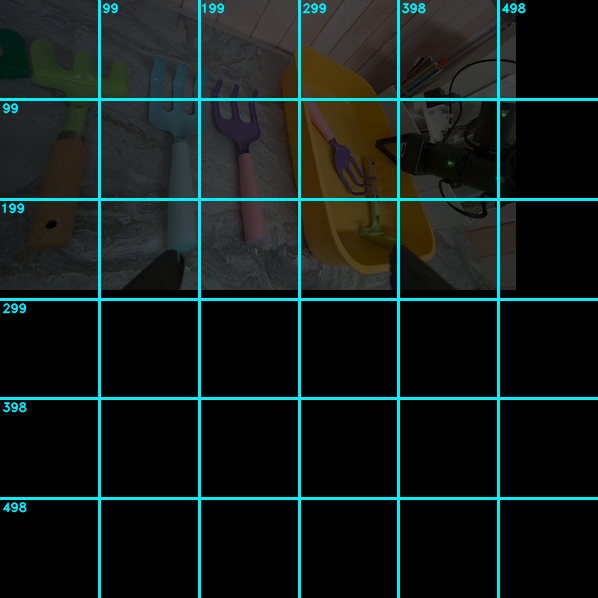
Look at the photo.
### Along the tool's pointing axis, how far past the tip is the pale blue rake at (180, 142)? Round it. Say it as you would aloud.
six inches

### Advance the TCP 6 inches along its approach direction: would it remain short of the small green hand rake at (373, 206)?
yes

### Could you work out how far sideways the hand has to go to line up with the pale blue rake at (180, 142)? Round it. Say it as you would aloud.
left five inches

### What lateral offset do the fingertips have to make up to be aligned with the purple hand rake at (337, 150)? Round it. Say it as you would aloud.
right four inches

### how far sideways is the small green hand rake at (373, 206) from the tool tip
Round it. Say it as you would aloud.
right six inches

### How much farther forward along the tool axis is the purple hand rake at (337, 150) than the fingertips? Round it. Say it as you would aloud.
eleven inches

